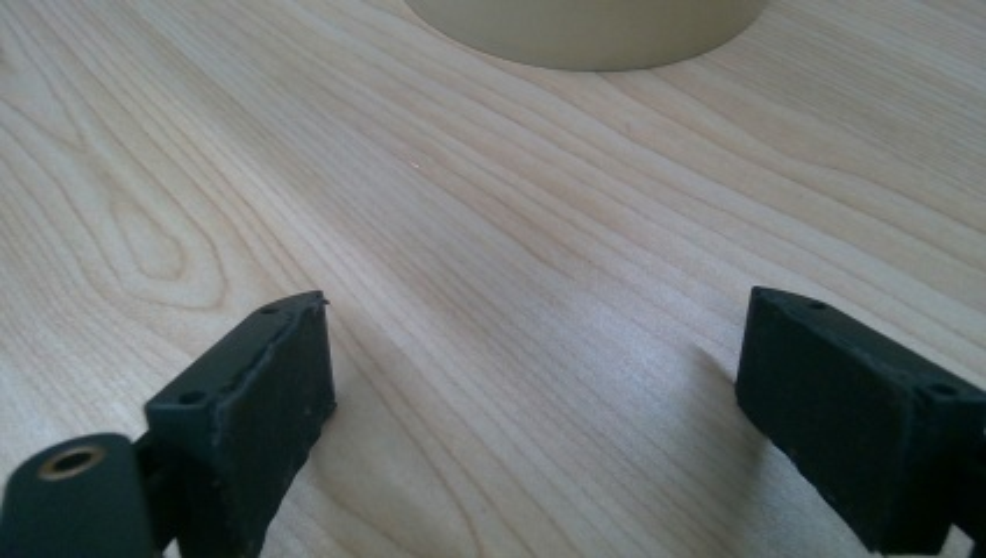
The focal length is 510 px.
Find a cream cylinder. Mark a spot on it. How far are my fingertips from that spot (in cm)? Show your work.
Where the fingertips would meet: pixel (532, 308), depth ≈ 11.2 cm
Cream cylinder: pixel (596, 36), depth ≈ 13.8 cm
Forward = object depth - fingertip depth = 13.8 - 11.2 = 2.6 cm
Right of the fingertips ≈ 2.0 cm
Down from the fingertips ≈ -7.3 cm
Total distance = sqrt(forward^2 + right^2 + down^2) = sqrt(2.6^2 + 2.0^2 + (-7.3)^2) = 8.0 cm
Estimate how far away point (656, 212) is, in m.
0.123
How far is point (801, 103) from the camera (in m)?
0.141
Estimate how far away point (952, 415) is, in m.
0.056
